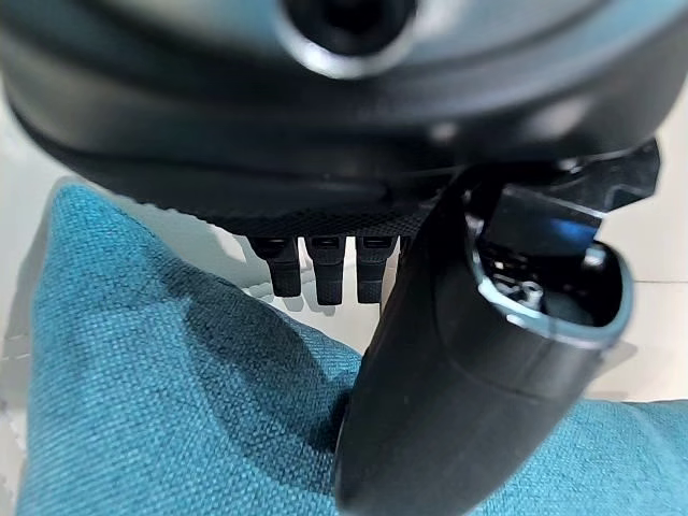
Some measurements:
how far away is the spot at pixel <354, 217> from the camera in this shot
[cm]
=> 7.7 cm.
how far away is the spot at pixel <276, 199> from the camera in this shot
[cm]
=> 6.5 cm.
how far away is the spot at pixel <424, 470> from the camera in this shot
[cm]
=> 7.4 cm.
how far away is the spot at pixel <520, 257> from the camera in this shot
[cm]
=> 6.3 cm.
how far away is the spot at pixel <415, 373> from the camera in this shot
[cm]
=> 6.7 cm.
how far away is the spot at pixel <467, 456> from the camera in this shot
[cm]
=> 6.8 cm.
